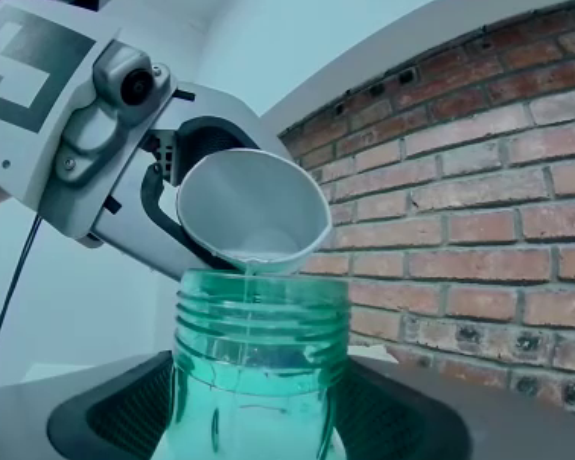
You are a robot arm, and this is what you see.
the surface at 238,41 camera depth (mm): 863
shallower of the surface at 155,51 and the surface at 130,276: surface at 130,276
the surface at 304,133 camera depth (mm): 665
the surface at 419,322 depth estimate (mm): 355
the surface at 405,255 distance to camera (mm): 399
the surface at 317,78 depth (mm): 461
